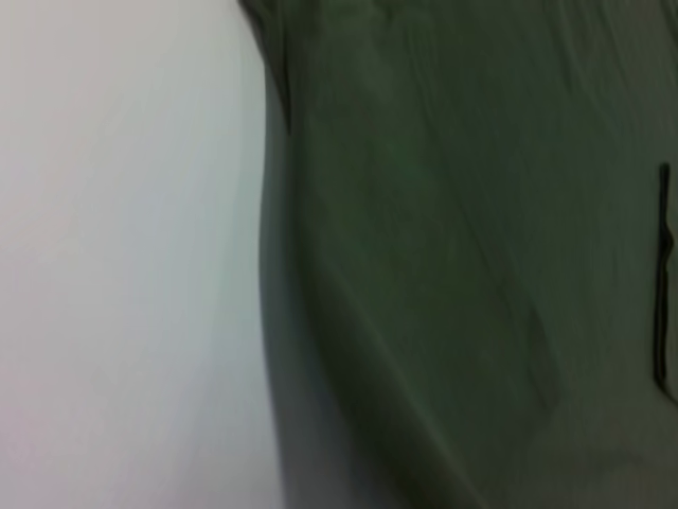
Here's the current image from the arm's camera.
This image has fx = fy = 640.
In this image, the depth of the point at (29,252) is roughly 15 centimetres.
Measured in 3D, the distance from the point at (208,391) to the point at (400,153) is 13 centimetres.
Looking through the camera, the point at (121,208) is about 17 centimetres away.
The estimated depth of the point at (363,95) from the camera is 25 centimetres.
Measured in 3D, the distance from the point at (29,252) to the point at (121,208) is 3 centimetres.
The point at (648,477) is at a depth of 36 centimetres.
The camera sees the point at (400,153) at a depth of 26 centimetres.
